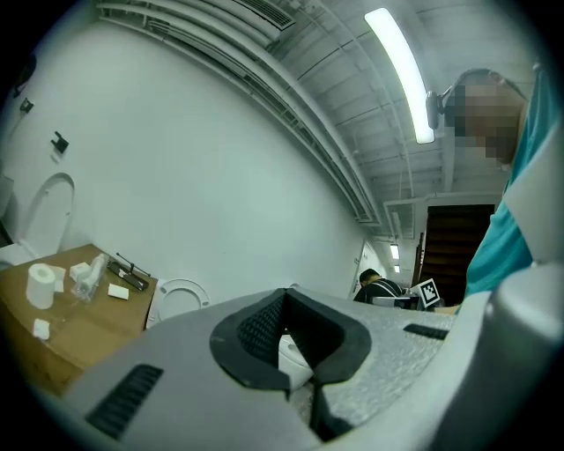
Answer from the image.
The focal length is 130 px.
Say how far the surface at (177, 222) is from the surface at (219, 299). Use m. 0.731
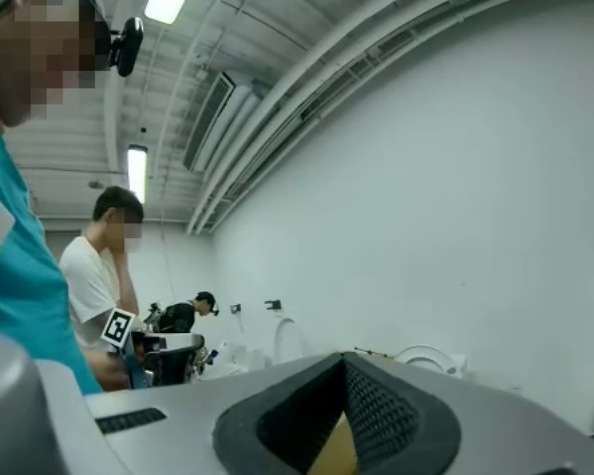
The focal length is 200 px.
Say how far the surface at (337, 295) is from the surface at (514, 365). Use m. 1.198
